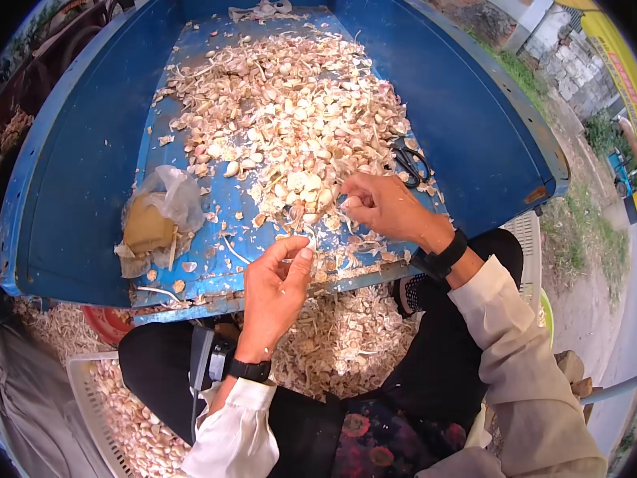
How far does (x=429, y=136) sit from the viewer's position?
17.75 inches

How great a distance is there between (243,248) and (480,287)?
13.23 inches

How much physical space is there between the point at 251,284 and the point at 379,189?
18.9cm

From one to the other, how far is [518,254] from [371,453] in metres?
0.394

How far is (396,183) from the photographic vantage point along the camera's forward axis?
29.3cm

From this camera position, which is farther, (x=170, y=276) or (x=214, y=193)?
(x=214, y=193)

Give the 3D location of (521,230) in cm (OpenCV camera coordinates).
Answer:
(74.9, -4.3, 67.5)

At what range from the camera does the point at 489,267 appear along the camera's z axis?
0.243 metres

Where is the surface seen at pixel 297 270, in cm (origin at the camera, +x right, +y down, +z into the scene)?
(-2.3, 3.4, 26.2)

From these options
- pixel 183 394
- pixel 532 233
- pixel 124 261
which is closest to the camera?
pixel 183 394

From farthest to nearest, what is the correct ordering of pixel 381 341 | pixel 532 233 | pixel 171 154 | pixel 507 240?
pixel 532 233
pixel 381 341
pixel 171 154
pixel 507 240

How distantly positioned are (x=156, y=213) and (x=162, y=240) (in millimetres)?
50

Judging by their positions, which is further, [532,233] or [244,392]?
[532,233]

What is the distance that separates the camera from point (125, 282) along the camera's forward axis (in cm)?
30.5

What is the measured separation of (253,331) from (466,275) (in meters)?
0.249

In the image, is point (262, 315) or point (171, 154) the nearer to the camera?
point (262, 315)

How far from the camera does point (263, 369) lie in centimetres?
22.1

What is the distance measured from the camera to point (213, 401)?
210mm

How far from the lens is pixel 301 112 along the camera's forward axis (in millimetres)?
434

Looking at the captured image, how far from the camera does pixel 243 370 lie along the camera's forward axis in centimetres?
20.9

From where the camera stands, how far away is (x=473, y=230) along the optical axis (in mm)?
371

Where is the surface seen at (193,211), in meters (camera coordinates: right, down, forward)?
(-0.193, -0.044, 0.343)

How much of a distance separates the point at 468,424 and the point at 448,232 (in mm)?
335
